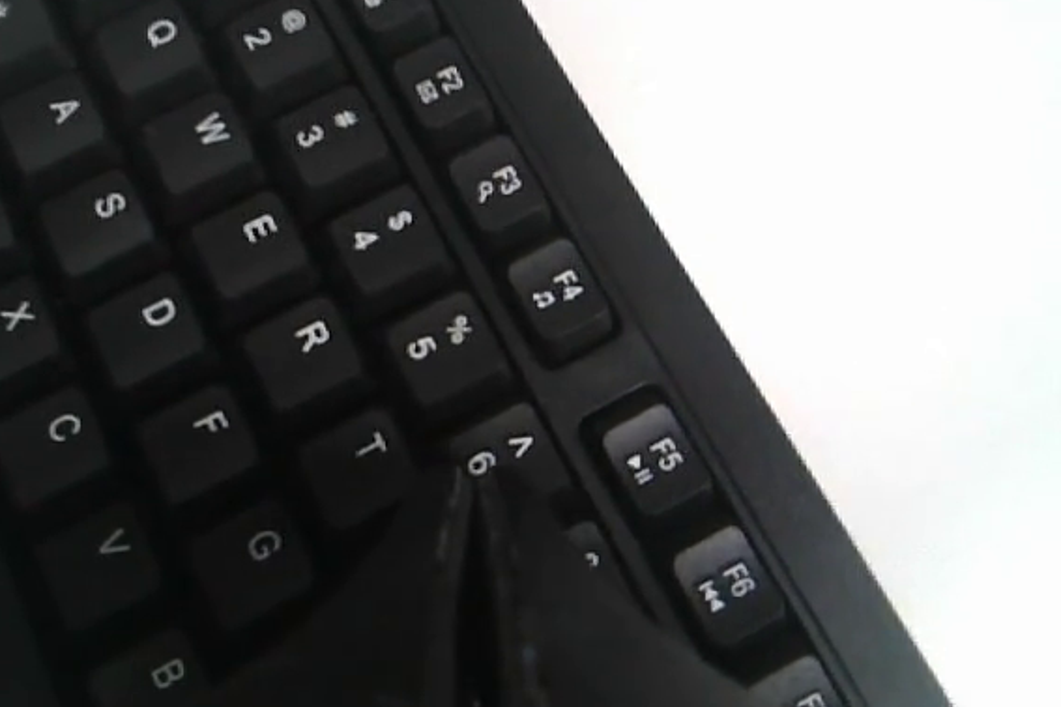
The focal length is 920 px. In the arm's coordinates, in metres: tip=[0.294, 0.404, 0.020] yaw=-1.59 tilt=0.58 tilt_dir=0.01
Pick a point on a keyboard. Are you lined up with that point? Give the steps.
Keyboard: pixel (257, 225)
Spot straight below the gripper: (472, 579)
Offset right in the picture: about -0.034 m
Offset up in the picture: about 0.052 m
Picture right, in the arm's axes = (cos(yaw), sin(yaw)) = (cos(-1.59), sin(-1.59)) = (-0.019, -1.000)
Picture up, in the arm's axes = (-sin(yaw), cos(yaw)) = (1.000, -0.019)
Move = offset right * picture right + offset up * picture up = -0.034 * (-0.019, -1.000) + 0.052 * (1.000, -0.019) = (0.053, 0.033) m
Goal = tip + move = (0.294, 0.404) + (0.053, 0.033) = (0.347, 0.437) m
Length of the move = sqrt(0.053^2 + 0.033^2) = 0.062 m
Lined up (within 0.02 m)? 0.062 >= 0.02, so no
